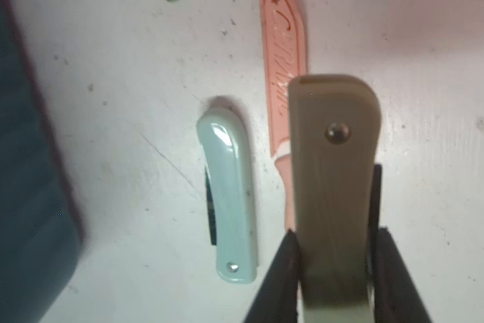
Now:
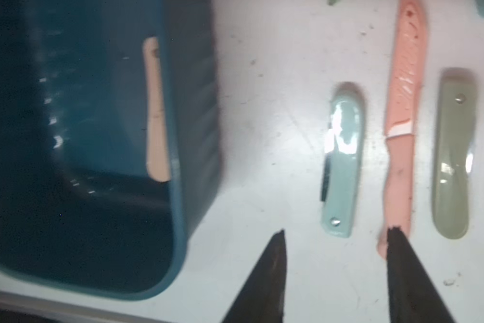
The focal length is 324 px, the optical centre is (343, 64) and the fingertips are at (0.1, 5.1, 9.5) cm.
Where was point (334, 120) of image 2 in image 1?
[207, 147]
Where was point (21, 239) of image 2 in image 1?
out of view
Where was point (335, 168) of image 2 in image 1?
[218, 204]
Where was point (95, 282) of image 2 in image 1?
out of view
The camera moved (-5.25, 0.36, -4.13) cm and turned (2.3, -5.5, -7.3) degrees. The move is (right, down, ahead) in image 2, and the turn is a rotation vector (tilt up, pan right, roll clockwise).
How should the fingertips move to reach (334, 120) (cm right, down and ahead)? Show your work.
Match in image 1: (207, 147)
Lens distortion: small
With the camera's turn undone = (207, 147) rotated by (-2.3, 5.5, 7.3) degrees = (231, 142)
Shift in x = 231 - 334 = -103 px
Pixels from centre = 231 - 343 = -112 px
Depth = (focal length * move right - pixels from centre * move ahead) / shift = (324 * (-5.25) - (-112) * (-4.13)) / (-103) = (-1701 - 462.56) / (-103) = -2163.56 / (-103) = 21.0 cm
Right of the camera ≈ -0.6 cm
Down from the camera ≈ 3.3 cm
From the fingertips = (right, down, depth) - fingertips = (-0.6, 3.3, 21.0) - (0.1, 5.1, 9.5) = (-0.7, -1.8, 11.5) cm
Would closing now pinch that exact spot? no
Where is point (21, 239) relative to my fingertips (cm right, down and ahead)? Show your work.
Match in image 1: out of view, so can't triangulate
Depth by eye ≈ 22.1 cm
Right of the camera ≈ -22.0 cm
Down from the camera ≈ 11.1 cm
From the fingertips = (right, down, depth) - fingertips = (-22.0, 11.1, 22.1) - (0.1, 5.1, 9.5) = (-22.1, 6.0, 12.6) cm
Would closing now pinch that exact spot? no
